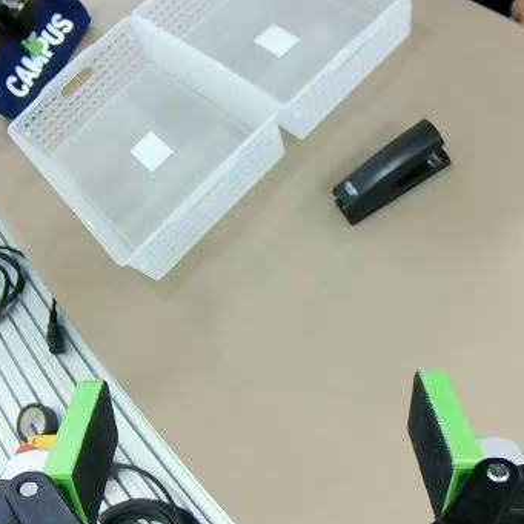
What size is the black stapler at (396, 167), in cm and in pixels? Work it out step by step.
True span ≈ 11.6 cm
Opposite edges: (338, 207), (441, 138)
Span in the image = √((441 - 338)² + (207 - 138)²) = 124 px
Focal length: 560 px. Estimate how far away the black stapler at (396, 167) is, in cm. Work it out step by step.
Distance = focal length × true span / span in the image = 560 × 11.6 / 124 = 52.4 cm
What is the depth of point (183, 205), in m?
0.51
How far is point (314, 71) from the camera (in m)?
0.63
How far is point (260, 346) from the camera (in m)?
0.51
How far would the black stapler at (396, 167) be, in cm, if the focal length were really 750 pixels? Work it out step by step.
Distance = focal length × true span / span in the image = 750 × 11.6 / 124 = 70.2 cm
